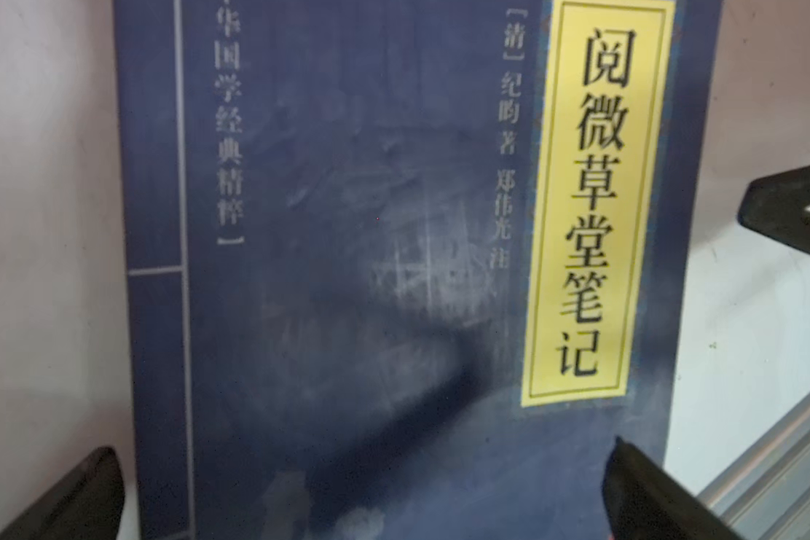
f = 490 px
Seen from my wrist camera, is the book at (416, 73) above or below my line, and how far, in cm? Answer in JSON. Positive means down. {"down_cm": -6.4}
L/R offset to the book at (416, 73) from the tips, in cm? Answer in JSON. Use signs: + is right. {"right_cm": 1.2}
